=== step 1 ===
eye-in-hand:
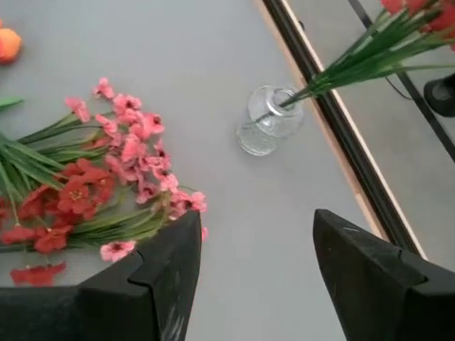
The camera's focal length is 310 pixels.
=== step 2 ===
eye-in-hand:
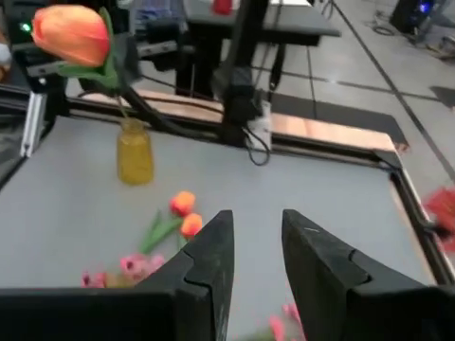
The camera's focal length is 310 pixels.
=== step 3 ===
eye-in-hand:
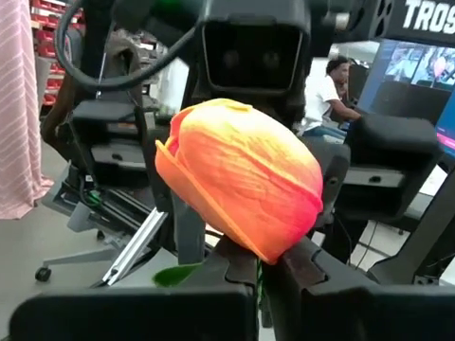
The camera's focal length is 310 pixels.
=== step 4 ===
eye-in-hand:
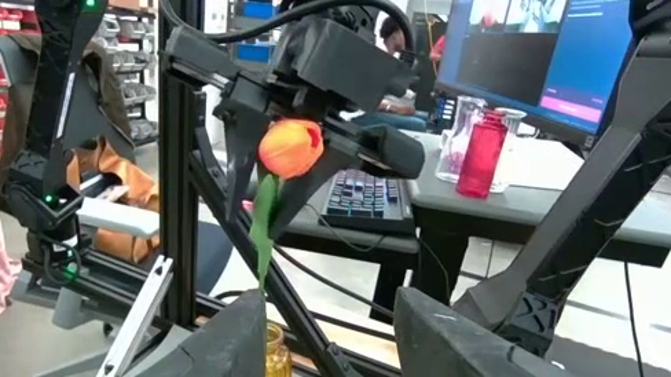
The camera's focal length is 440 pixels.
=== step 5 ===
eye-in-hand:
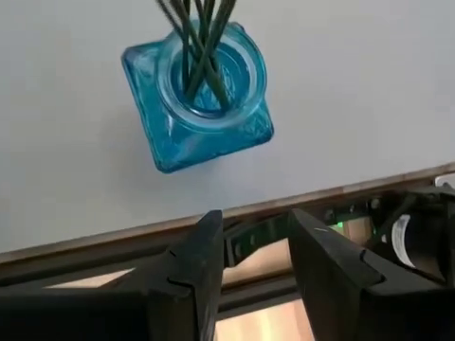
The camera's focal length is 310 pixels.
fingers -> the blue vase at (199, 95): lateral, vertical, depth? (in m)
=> 0.02 metres left; 0.04 metres up; 0.05 metres forward
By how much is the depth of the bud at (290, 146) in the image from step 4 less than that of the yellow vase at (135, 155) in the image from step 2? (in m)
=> 0.23 metres
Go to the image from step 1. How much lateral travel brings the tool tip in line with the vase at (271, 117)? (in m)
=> 0.04 metres right
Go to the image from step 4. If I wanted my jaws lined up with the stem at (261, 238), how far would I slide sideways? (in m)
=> 0.03 metres left
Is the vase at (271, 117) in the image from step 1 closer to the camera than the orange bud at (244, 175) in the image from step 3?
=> No
